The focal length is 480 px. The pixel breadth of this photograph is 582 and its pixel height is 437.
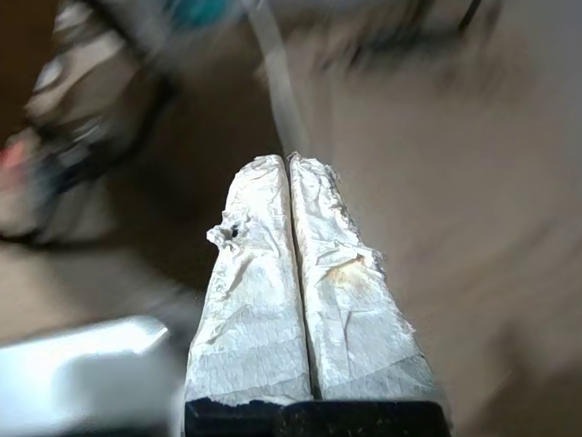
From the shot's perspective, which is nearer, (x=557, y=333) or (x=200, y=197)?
(x=557, y=333)

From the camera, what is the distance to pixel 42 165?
0.825m

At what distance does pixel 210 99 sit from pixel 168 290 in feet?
1.088

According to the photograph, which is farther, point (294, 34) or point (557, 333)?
point (294, 34)

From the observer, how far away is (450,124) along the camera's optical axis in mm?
683

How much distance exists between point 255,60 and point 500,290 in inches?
20.39

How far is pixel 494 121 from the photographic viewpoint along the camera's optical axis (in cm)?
67.2

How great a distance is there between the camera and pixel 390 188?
27.11 inches

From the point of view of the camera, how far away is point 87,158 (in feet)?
2.657

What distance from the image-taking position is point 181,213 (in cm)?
78.5

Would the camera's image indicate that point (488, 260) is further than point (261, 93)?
No

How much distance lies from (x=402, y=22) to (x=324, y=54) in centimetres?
12.6

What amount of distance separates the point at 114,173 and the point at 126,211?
0.075 meters

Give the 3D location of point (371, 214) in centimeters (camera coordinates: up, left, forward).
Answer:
(0.7, -10.9, 68.4)

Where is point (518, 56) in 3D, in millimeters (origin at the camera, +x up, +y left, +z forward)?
(223, -310, 682)

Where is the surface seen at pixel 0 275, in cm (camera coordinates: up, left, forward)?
(-10.1, 51.4, 80.2)

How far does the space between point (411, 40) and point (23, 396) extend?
69.3 centimetres

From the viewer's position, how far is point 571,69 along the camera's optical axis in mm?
646

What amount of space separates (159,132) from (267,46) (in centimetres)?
23.5

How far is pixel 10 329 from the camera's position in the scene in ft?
2.567

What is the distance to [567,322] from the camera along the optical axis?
60.4cm
